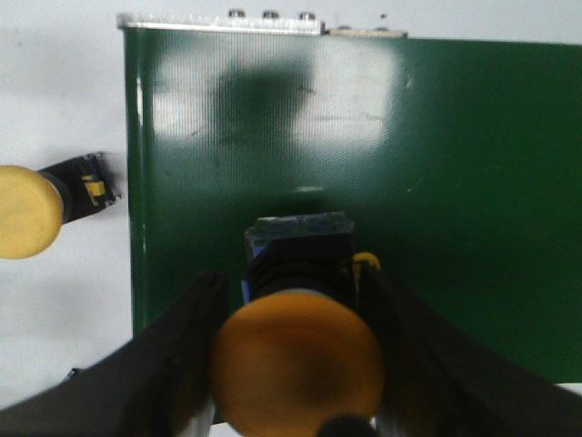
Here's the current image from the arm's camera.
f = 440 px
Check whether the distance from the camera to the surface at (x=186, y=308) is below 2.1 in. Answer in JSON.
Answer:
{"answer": false}
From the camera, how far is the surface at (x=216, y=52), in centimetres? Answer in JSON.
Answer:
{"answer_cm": 17.4}
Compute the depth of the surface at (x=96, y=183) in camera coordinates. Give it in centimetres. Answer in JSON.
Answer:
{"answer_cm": 21.4}
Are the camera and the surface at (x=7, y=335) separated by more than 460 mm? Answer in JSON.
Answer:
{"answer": false}
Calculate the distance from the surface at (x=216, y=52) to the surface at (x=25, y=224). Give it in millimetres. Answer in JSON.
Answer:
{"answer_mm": 101}
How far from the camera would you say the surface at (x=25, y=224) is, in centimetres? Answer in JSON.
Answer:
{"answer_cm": 17.6}
